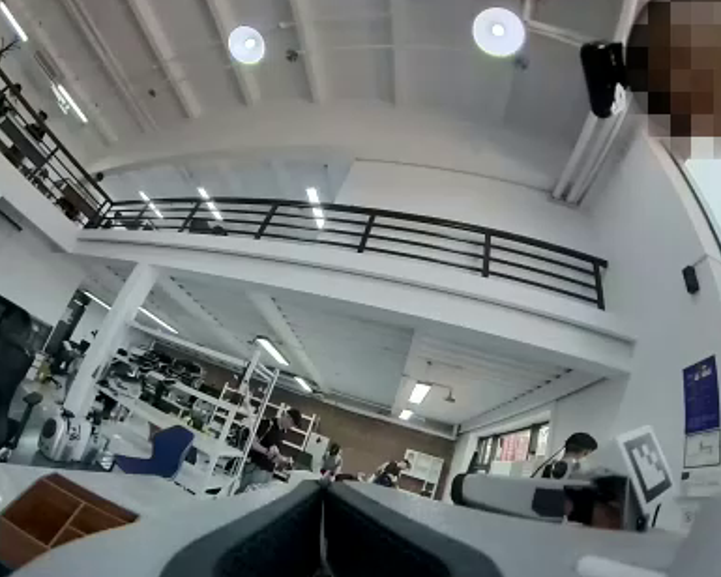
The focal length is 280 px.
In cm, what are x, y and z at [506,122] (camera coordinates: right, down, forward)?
(230.6, -264.4, 411.8)

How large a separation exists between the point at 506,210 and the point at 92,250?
6239 millimetres

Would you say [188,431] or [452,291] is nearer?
[188,431]

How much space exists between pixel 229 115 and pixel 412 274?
5460 millimetres

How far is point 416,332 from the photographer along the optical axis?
2.855 meters

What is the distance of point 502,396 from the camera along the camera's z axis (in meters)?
4.196

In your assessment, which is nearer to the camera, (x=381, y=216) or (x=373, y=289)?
(x=373, y=289)

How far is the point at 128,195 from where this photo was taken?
7321 millimetres

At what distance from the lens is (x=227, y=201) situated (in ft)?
12.531

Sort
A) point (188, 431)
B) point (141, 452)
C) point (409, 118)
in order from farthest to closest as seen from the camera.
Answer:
point (409, 118)
point (141, 452)
point (188, 431)

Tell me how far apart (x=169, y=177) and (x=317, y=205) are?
606.1 centimetres

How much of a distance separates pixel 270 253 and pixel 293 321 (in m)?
1.549

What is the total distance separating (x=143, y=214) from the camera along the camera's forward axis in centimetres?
423.0

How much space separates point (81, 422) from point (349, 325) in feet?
10.680

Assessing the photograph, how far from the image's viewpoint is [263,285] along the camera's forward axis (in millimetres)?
2758

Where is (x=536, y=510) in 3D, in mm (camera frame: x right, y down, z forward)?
(134, 151, 152)

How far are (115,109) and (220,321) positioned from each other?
19.737 feet

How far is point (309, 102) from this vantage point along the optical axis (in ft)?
16.568

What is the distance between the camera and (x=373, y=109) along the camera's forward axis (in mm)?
4712

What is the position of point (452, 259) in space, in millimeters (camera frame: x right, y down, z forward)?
(972, -320, 3027)

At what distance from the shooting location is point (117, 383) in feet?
7.895

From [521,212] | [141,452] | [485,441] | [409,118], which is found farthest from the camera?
[485,441]

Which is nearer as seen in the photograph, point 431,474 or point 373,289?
point 373,289
